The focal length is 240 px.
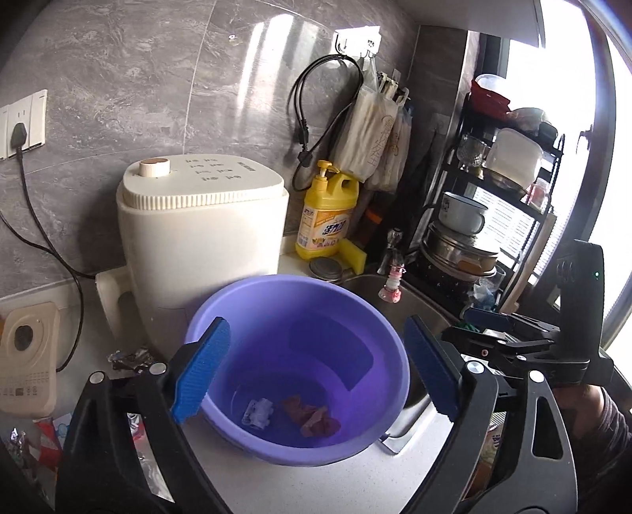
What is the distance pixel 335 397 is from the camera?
283mm

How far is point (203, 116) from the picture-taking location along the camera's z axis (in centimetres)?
33.1

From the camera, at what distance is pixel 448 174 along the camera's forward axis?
61.9 centimetres

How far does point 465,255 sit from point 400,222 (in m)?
0.213

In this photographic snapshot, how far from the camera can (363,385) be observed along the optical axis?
0.796 feet

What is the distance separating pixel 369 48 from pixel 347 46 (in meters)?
0.084

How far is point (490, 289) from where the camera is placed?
22.11 inches

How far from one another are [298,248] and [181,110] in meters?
0.409

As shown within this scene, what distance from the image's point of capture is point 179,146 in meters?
0.333

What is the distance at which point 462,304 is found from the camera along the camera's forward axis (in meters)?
0.533

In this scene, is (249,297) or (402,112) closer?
(249,297)

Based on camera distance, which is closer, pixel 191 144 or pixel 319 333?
pixel 319 333

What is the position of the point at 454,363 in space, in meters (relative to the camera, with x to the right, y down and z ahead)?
(0.052, 0.041, 0.074)

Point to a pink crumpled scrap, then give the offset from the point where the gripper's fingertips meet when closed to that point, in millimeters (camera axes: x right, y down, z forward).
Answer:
(311, 419), offset (-4, 170, 121)

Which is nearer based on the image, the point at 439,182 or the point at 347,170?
the point at 347,170

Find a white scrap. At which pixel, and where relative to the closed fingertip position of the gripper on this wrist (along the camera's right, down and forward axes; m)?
[259,411], offset (-0.069, 0.161, 0.120)

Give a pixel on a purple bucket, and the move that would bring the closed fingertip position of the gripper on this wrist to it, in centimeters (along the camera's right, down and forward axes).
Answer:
[263, 329], offset (-6.2, 5.7, 15.0)

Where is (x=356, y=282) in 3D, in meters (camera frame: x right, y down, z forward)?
(0.106, 0.072, 0.611)

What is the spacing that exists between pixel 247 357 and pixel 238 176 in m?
0.219

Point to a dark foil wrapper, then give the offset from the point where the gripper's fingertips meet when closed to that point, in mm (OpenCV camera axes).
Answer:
(130, 360), offset (-255, 113, 110)

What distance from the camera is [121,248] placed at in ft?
1.113
